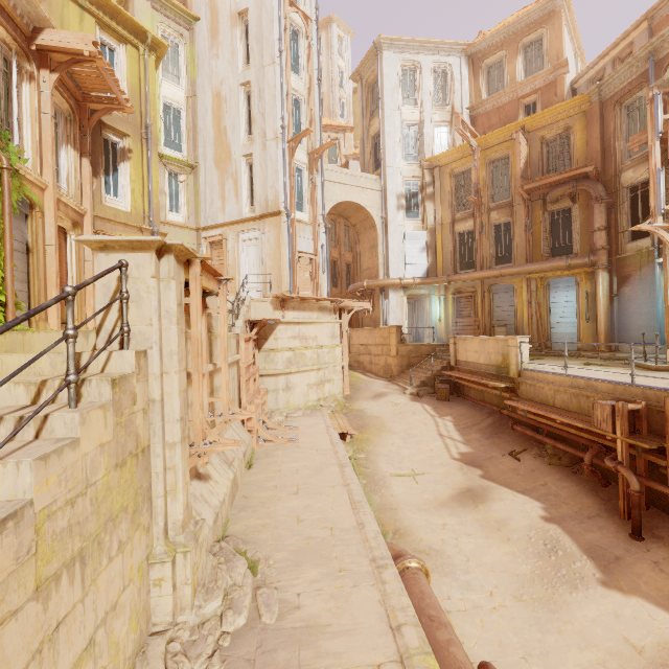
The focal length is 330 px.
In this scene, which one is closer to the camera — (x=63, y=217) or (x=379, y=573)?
(x=379, y=573)

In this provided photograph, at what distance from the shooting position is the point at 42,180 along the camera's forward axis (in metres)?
9.66

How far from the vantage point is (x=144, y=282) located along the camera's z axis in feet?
12.6

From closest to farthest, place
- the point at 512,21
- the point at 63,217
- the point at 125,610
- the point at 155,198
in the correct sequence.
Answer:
the point at 125,610 → the point at 63,217 → the point at 155,198 → the point at 512,21

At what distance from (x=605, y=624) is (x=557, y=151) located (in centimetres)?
2089

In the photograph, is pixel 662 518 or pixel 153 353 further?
pixel 662 518

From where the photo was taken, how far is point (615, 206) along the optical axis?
51.5ft

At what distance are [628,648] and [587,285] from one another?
16.4m

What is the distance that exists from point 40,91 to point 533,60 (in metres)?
25.7

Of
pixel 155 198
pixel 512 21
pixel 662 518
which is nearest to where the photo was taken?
pixel 662 518

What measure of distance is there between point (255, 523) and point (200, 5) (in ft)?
87.6

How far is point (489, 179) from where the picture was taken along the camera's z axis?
20609 mm

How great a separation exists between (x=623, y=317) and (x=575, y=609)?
14594 mm

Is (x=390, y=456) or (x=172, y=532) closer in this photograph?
(x=172, y=532)

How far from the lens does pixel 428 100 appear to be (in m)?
22.7

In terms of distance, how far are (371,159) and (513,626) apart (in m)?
25.7

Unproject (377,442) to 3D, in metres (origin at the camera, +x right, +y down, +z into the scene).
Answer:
(1.59, 3.96, 12.24)

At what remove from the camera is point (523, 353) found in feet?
38.9

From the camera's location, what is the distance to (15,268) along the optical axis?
9.02 meters

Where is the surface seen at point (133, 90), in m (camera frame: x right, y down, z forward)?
(-8.48, -10.29, 14.10)

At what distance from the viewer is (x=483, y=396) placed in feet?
46.2

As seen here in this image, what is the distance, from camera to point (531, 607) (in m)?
5.92

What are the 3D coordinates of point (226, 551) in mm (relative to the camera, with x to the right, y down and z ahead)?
(-1626, 3260, 5027)
